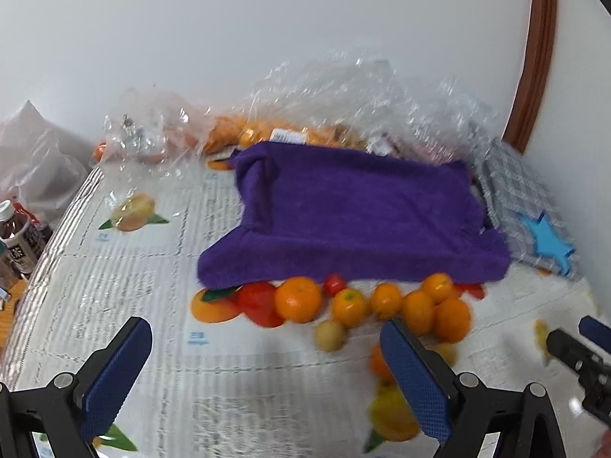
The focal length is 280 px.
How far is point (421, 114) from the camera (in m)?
0.428
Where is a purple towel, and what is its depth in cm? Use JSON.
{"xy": [355, 215], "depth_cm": 34.0}
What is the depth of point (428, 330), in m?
0.215
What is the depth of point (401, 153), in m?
0.429
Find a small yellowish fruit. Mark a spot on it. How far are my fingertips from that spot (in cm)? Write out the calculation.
Where the fingertips would meet: pixel (266, 313), depth ≈ 13.1 cm
Small yellowish fruit: pixel (330, 335), depth ≈ 20.9 cm
Forward = object depth - fingertip depth = 20.9 - 13.1 = 7.8 cm
Right of the fingertips ≈ 5.0 cm
Down from the fingertips ≈ 4.1 cm
Distance = √(forward² + right² + down²) = √(7.8² + 5.0² + 4.1²) = 10.1 cm
